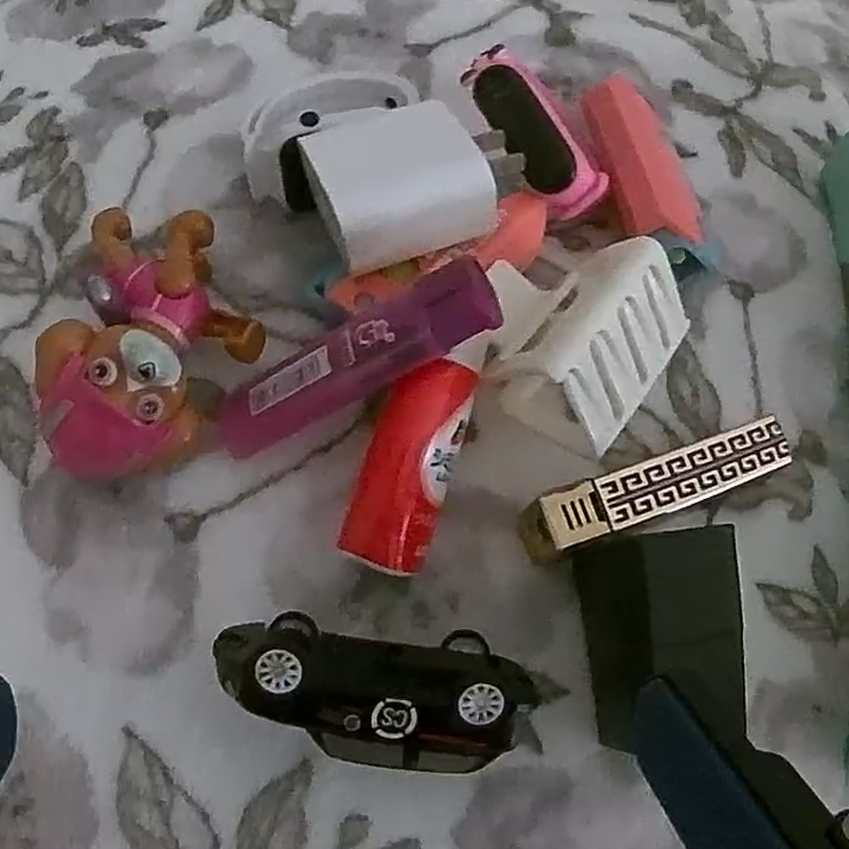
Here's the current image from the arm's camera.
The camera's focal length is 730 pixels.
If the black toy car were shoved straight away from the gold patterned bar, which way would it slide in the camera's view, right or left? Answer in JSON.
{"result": "left"}
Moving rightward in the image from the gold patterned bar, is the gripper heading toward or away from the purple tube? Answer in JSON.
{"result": "away from"}
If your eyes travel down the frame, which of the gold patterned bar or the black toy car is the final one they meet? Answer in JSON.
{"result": "the black toy car"}
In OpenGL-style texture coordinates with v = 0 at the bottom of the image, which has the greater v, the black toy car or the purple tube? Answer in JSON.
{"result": "the purple tube"}
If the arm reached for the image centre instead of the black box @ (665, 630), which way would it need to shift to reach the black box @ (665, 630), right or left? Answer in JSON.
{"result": "right"}
